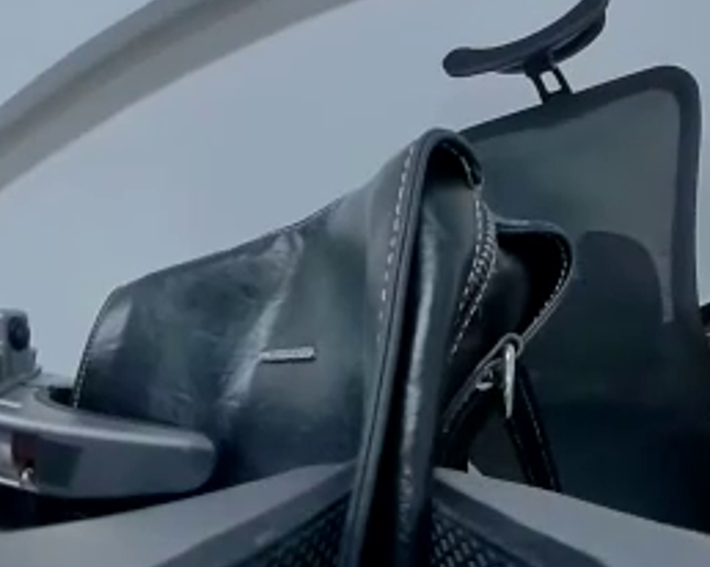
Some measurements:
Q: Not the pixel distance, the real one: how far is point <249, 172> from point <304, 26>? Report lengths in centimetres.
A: 39.7 centimetres
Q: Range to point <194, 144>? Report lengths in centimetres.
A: 103.3 centimetres
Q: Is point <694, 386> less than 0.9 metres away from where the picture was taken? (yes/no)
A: yes
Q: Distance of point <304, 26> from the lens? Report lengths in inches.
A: 36.8 inches
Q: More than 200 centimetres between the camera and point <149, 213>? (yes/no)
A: no
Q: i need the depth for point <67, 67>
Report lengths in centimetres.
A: 88.6 centimetres
